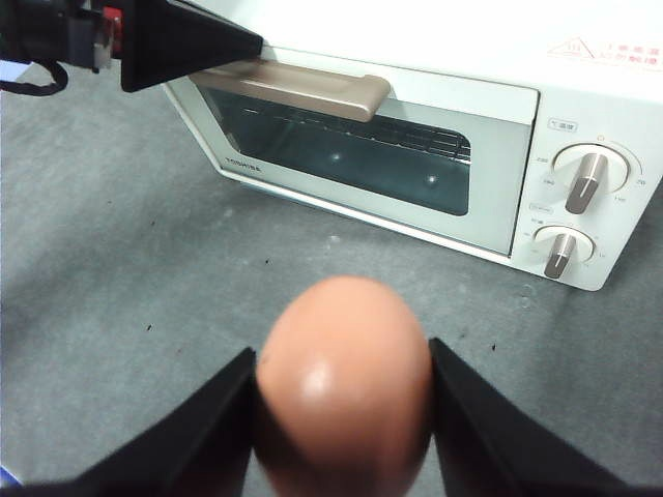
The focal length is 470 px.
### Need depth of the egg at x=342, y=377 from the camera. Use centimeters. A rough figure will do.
9 cm.

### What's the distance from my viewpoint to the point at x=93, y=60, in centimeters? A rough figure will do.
24 cm.

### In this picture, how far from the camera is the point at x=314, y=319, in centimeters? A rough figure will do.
10 cm.

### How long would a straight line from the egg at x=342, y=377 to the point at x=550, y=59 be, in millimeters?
201 mm.

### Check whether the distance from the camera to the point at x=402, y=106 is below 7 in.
No.

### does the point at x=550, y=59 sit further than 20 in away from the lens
No.

